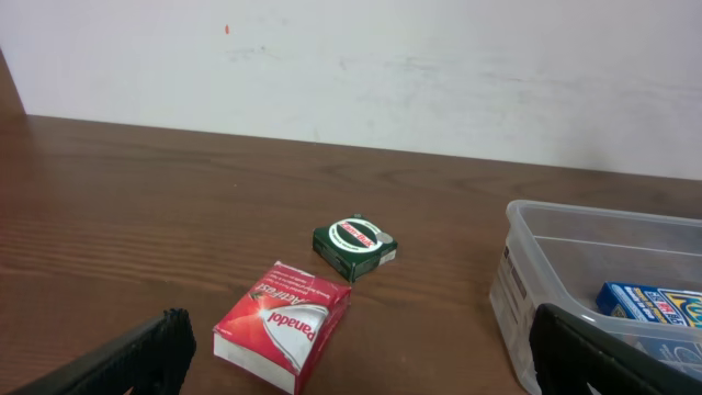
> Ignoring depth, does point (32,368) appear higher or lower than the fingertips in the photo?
Lower.
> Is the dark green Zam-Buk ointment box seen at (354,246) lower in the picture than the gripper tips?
No.
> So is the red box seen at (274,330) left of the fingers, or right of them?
Left.
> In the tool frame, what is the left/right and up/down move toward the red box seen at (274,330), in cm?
Left 5.4cm, down 11.8cm.
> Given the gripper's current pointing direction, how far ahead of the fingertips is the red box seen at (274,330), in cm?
11.0cm.
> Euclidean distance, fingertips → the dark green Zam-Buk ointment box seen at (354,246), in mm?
252mm.
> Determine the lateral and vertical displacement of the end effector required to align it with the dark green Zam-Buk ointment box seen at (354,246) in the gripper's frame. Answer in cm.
Right 0.1cm, down 12.2cm.
